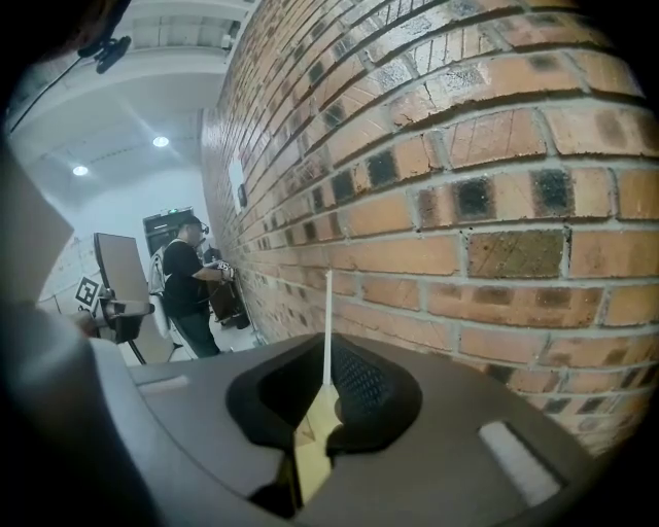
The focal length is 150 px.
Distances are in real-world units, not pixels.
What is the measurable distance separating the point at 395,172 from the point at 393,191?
0.025 m

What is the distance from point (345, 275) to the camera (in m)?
0.302

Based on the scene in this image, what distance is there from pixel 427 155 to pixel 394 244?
0.392ft

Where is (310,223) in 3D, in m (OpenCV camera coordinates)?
(-0.044, -0.075, 0.336)

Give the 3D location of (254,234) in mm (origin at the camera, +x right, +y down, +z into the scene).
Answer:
(-346, -108, 663)

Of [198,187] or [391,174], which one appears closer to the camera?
[391,174]

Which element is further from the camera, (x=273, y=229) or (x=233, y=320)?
(x=233, y=320)

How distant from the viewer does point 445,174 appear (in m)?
0.134

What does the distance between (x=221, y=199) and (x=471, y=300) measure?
167.1cm

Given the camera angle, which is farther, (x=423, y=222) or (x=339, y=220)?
(x=339, y=220)

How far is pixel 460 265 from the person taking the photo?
0.149 metres

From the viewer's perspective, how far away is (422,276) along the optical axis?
18.9cm

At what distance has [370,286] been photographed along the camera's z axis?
10.36 inches

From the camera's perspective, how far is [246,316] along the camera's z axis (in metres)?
2.229

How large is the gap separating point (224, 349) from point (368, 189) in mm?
2467

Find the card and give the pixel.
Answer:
(327, 320)

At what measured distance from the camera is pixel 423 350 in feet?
0.697

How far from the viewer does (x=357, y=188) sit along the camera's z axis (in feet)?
0.732
